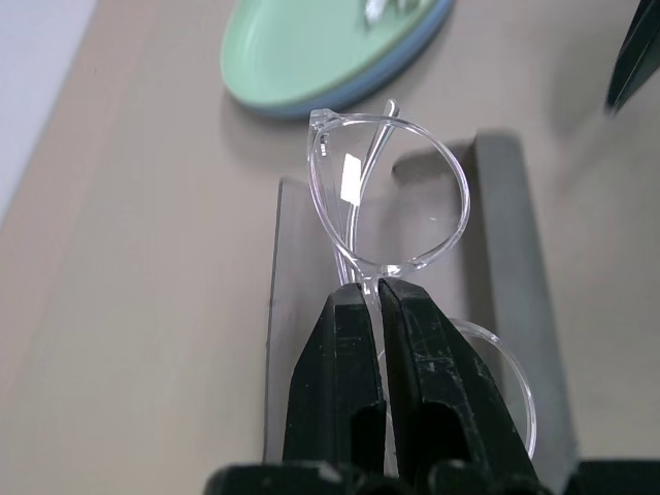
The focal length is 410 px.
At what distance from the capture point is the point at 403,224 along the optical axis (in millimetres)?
186

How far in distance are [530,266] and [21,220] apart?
1.753ft

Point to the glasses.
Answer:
[397,197]

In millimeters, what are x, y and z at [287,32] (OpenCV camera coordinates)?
(-34, -173, 322)

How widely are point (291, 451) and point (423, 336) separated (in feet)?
0.09

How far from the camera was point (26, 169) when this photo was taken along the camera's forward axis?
1.677ft

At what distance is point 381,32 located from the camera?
263mm

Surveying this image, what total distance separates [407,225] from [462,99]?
8.8 centimetres

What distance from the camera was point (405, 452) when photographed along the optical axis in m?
0.06

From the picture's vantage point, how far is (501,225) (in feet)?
0.56

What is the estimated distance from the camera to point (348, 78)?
247mm

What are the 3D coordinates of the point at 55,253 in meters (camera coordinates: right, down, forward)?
(-0.272, 0.003, 0.399)

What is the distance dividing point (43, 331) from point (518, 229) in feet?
1.29

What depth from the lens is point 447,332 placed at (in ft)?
0.24

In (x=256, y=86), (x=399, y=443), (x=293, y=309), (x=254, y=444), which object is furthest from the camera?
(x=256, y=86)

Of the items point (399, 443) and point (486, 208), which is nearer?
point (399, 443)

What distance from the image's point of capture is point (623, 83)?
153 millimetres

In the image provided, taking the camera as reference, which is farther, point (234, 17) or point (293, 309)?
point (234, 17)
